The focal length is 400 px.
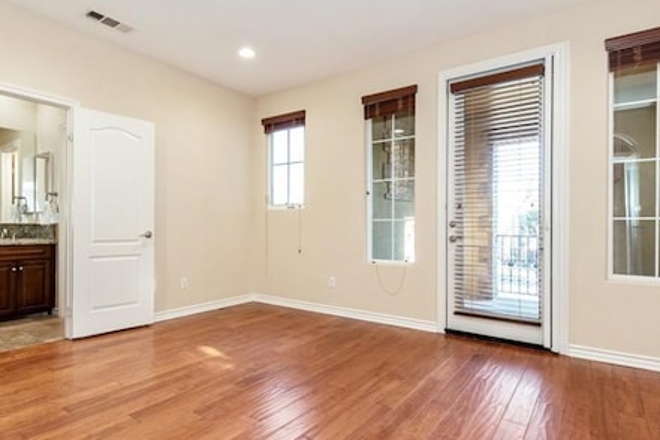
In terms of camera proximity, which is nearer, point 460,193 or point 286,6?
point 286,6

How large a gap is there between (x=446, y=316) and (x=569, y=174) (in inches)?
64.1

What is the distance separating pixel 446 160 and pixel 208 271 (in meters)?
3.00

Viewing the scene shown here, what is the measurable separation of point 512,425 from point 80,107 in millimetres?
4173

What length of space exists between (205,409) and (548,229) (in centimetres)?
296

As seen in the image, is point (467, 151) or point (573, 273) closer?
point (573, 273)

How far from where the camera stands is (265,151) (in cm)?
532

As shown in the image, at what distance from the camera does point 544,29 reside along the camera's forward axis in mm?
3482

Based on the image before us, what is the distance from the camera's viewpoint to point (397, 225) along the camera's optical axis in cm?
428

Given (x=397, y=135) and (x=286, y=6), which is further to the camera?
(x=397, y=135)

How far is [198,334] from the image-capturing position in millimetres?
3712

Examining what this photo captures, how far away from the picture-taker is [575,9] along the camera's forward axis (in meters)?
3.35

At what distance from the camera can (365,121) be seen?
14.7 feet

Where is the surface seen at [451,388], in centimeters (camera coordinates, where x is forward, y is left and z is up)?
(258, -77, -109)

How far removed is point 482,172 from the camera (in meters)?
3.78

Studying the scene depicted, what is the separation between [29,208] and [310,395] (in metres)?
4.75

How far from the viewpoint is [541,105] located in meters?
3.50

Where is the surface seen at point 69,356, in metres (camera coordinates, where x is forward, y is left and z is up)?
(3.02, 2.07, -1.08)

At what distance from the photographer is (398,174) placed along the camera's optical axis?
14.1 ft

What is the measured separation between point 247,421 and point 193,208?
3.08 meters

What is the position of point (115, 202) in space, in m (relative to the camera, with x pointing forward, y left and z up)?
(3.80, 2.10, 0.17)
